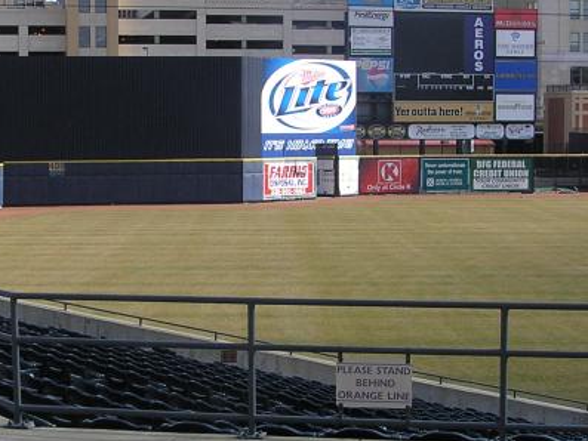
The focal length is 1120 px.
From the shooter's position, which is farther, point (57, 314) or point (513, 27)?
point (513, 27)

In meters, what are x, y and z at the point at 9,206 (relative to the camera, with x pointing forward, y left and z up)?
(57.01, 14.67, 0.72)

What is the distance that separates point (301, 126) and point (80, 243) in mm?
26456

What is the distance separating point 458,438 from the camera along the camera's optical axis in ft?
29.7

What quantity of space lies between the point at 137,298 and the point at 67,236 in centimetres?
3432

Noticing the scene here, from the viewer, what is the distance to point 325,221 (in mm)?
49024

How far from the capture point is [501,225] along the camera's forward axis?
46544 millimetres

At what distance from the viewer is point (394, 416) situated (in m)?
12.5

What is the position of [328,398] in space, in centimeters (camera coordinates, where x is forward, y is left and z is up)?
(1362, -41, -215)

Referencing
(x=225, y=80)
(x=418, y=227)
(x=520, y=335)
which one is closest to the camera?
(x=520, y=335)

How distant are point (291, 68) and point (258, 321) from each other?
42.0m

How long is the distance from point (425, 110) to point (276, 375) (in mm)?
54226

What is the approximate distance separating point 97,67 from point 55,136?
4.55 metres

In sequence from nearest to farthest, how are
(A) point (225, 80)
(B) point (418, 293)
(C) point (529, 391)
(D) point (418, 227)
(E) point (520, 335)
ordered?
(C) point (529, 391), (E) point (520, 335), (B) point (418, 293), (D) point (418, 227), (A) point (225, 80)

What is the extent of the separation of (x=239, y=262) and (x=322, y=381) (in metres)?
16.9

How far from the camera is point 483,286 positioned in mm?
28550

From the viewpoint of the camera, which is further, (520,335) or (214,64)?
(214,64)

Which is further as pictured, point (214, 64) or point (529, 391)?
point (214, 64)

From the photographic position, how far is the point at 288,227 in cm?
4613

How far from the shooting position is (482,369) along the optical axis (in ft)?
61.9

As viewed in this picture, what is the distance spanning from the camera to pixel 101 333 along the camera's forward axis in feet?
67.5

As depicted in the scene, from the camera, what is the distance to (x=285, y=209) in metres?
56.3

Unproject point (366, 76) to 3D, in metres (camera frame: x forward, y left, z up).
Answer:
(68.17, -4.42, 8.82)
